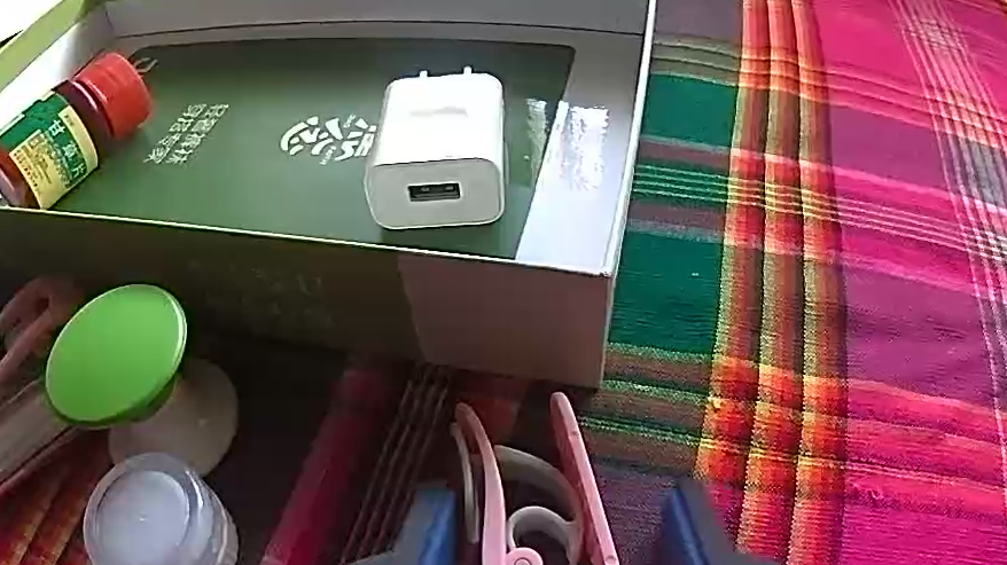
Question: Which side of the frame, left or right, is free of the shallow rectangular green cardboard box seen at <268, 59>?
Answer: Right

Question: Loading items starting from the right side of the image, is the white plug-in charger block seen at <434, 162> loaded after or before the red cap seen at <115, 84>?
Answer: Before

